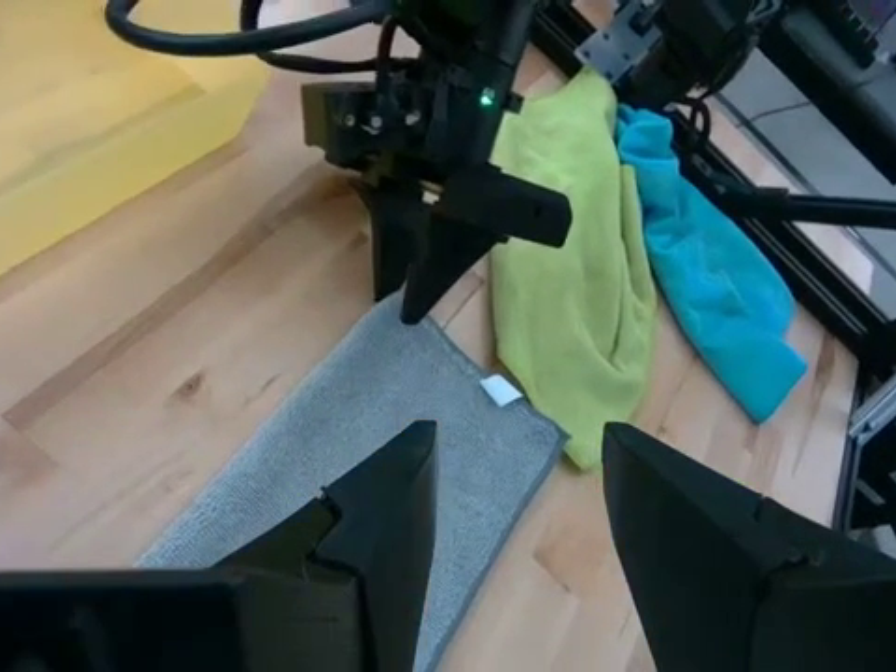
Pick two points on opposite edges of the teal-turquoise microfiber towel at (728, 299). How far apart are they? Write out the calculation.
Physical size ≈ 26.1 cm
Edges: (618, 143), (790, 387)
Size in pixels = √((790 - 618)² + (387 - 143)²) = 299 px
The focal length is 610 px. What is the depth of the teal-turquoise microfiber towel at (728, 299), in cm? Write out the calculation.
Distance = focal length · physical size / size in pixels = 610 · 26.1 / 299 = 53.2 cm
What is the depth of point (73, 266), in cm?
31.7
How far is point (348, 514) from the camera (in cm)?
7.0
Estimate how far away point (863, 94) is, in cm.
81.8
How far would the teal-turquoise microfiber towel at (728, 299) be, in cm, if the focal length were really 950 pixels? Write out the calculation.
Distance = focal length · physical size / size in pixels = 950 · 26.1 / 299 = 82.9 cm
